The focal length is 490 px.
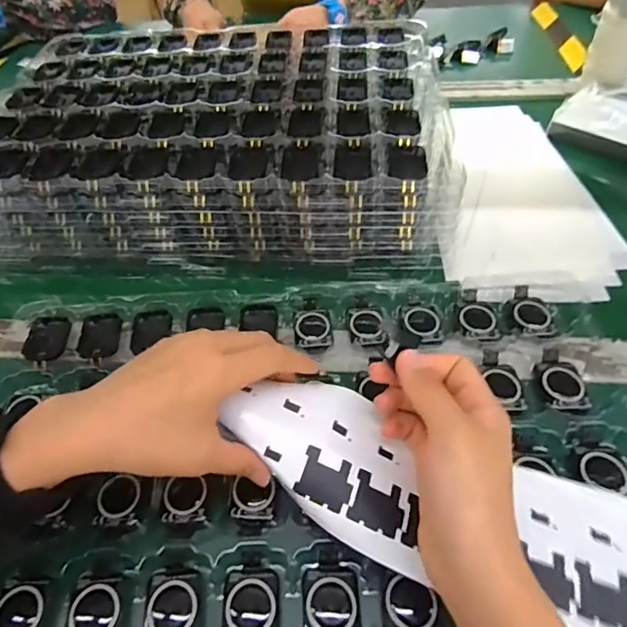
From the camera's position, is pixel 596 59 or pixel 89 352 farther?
pixel 596 59

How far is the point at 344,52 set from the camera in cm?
54.1

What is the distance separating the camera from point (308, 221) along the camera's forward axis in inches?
17.19

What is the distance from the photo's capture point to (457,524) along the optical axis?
23.8cm

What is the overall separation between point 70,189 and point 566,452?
0.45 m

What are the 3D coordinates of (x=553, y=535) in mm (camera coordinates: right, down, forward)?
(141, 128, 317)

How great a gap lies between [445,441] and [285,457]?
0.339 feet

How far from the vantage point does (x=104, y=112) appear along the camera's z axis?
0.48 meters

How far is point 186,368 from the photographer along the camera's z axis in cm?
27.6

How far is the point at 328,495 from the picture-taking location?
0.30 m

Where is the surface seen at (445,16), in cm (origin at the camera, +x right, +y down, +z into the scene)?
(23.1, -52.2, 80.0)

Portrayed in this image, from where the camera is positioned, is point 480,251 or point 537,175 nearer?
point 480,251

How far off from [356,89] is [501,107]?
26.9 centimetres

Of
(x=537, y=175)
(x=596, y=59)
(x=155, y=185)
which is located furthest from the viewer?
(x=596, y=59)

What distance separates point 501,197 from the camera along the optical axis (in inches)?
21.24

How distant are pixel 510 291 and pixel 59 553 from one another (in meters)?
0.39

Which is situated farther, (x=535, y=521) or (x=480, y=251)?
(x=480, y=251)

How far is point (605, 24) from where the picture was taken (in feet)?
1.97

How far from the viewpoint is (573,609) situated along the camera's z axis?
0.971 feet

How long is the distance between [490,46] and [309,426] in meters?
0.72

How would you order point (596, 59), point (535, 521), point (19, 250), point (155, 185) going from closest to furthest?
point (535, 521) → point (155, 185) → point (19, 250) → point (596, 59)

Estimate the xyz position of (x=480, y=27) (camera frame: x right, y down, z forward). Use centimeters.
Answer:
(28.3, -48.7, 78.0)

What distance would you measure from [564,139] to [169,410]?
57.6 centimetres
